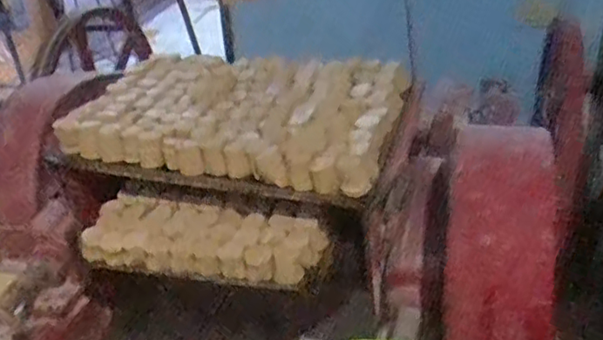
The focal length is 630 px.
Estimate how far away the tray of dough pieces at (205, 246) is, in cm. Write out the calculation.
Endpoints: (83, 231), (318, 262)
Real size: about 30.5 cm
Size in the image = sqrt((318 - 83)^2 + (262 - 231)^2) = 237 px
Distance = focal length * real size / size in the image = 630 * 30.5 / 237 = 81.1 cm
